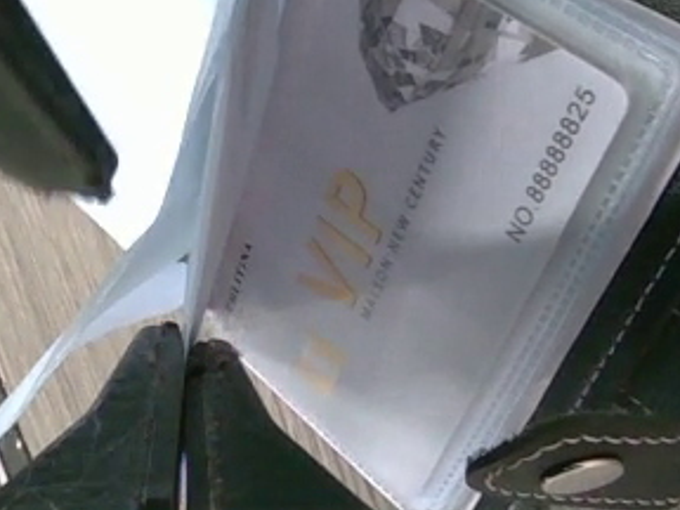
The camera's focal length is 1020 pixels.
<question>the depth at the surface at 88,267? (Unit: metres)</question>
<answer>About 0.236 m from the camera.</answer>
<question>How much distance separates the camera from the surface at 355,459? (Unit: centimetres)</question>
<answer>Approximately 17.3 cm.</answer>
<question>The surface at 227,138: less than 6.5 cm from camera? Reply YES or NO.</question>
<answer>NO</answer>
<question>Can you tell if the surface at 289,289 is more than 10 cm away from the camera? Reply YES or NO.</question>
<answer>YES</answer>
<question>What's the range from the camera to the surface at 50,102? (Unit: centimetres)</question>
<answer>13.0 cm.</answer>
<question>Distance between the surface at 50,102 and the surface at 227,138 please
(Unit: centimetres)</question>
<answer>They're about 3.3 cm apart.</answer>
